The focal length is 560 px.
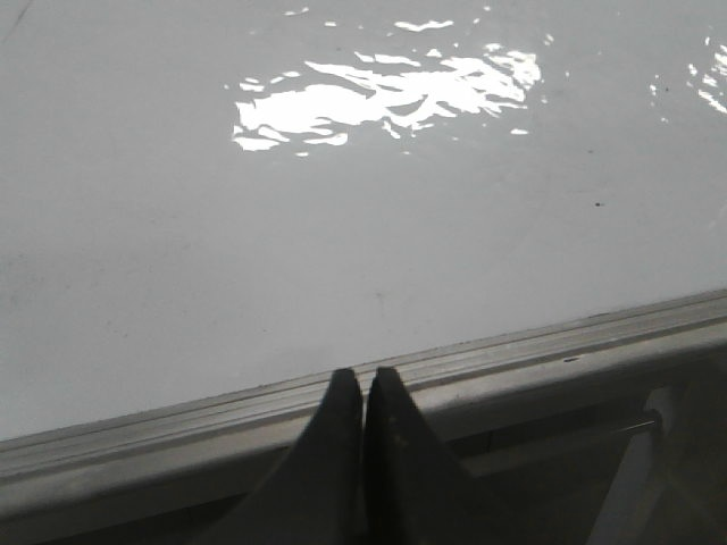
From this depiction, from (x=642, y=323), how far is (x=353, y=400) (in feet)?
0.43

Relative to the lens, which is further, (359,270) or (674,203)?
(674,203)

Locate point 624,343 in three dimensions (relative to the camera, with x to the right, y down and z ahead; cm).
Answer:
(8.5, 3.1, 18.5)

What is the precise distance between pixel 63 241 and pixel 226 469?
0.08 metres

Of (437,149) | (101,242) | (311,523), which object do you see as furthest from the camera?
(437,149)

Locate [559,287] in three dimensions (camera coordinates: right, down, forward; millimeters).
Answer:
(65, 13, 188)

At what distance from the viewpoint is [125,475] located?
0.15m

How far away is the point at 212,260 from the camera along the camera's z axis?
174 mm

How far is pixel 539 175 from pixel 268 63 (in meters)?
0.10

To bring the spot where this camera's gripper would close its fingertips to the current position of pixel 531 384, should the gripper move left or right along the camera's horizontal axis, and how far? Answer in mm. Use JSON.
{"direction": "right", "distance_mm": 53}

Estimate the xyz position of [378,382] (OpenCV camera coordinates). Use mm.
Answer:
(3, 25, 104)

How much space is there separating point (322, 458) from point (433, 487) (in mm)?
16

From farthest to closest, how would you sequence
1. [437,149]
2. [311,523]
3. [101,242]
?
[437,149] > [101,242] > [311,523]

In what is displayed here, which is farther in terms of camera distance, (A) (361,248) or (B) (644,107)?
(B) (644,107)

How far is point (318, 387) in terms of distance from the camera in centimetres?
16.7

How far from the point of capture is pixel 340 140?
7.47 inches

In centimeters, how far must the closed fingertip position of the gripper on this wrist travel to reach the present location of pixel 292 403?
5.6

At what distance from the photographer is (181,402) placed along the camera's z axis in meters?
0.16

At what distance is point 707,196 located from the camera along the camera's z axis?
0.671 feet

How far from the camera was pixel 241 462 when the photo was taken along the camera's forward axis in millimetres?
156

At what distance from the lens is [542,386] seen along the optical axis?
177mm

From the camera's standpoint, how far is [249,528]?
2.44 inches

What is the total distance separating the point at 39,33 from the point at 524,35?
0.548ft

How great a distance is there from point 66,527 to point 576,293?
16.7 centimetres

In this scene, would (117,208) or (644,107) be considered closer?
(117,208)

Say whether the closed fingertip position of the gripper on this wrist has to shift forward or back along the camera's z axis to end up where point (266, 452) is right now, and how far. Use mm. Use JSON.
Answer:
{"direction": "forward", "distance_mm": 41}

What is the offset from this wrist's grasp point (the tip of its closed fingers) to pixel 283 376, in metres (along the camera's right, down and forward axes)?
(-0.024, 0.005, 0.052)
